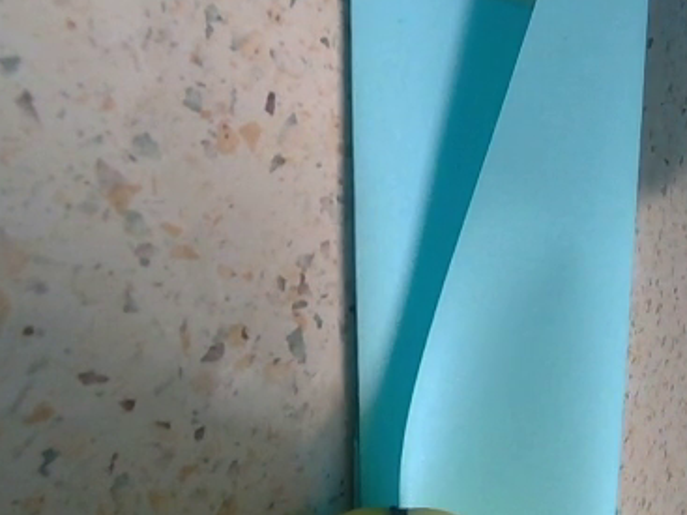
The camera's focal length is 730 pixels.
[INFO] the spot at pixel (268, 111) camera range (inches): 3.1
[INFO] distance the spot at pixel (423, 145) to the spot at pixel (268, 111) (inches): 1.0
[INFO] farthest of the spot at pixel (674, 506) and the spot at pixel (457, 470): spot at pixel (674, 506)
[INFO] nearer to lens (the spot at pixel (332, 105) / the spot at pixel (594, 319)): spot at pixel (332, 105)
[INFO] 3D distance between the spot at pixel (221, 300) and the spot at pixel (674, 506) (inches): 8.1
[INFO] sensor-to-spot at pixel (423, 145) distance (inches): 3.7
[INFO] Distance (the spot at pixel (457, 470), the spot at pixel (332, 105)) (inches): 2.0
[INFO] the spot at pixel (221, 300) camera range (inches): 3.0
